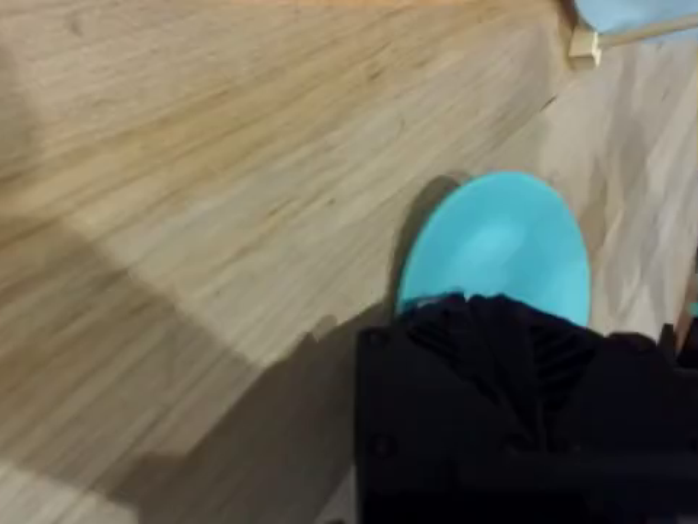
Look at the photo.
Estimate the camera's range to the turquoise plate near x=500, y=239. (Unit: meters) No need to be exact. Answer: 0.21 meters
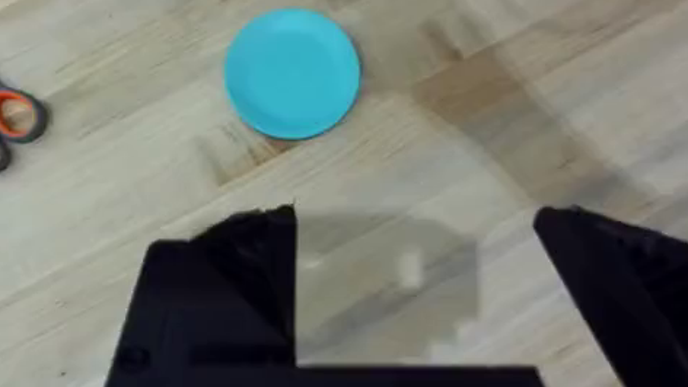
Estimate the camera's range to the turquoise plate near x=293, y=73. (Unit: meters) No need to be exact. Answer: 0.45 meters
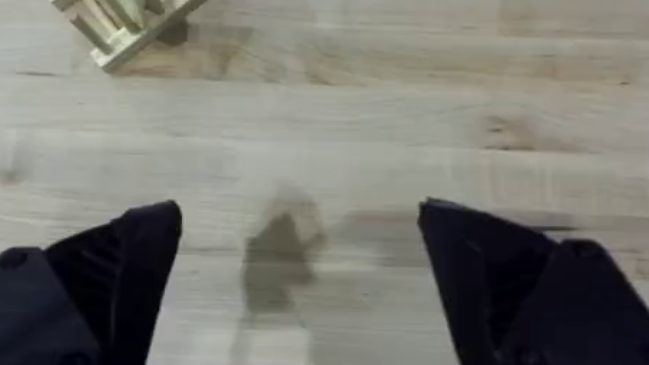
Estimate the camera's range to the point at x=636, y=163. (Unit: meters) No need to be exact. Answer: 0.41 meters
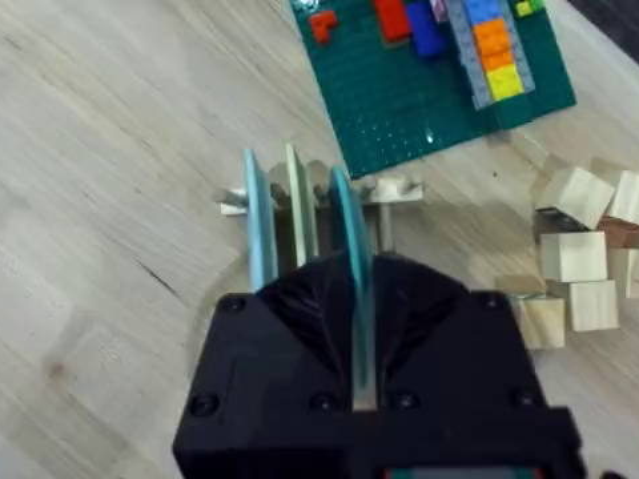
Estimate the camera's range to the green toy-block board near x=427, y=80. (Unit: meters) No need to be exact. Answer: 0.31 meters
